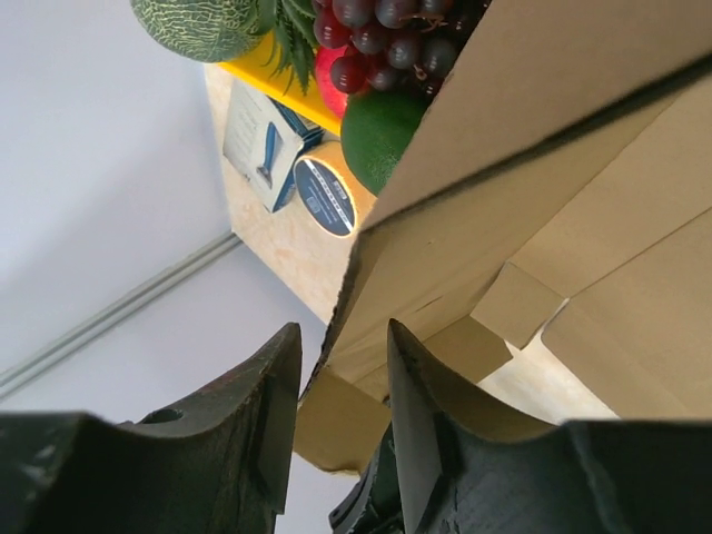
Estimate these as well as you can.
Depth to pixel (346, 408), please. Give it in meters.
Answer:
Its depth is about 0.274 meters.
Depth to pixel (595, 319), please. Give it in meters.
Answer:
Its depth is about 0.350 meters.
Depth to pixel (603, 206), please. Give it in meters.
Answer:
Its depth is about 0.291 meters.
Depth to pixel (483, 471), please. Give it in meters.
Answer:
Its depth is about 0.047 meters.
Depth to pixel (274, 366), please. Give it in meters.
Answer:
Its depth is about 0.100 meters.
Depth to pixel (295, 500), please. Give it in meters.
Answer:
Its depth is about 0.715 meters.
